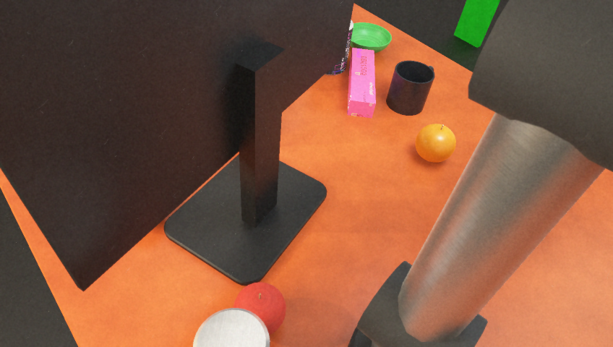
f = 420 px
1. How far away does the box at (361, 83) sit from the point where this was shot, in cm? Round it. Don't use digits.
Eighty-five centimetres
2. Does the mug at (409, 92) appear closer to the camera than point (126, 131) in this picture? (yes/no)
No
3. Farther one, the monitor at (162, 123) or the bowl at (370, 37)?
The bowl
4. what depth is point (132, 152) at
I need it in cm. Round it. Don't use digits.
Thirty-six centimetres
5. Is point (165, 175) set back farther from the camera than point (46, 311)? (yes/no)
No
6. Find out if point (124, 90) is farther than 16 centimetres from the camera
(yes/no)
Yes
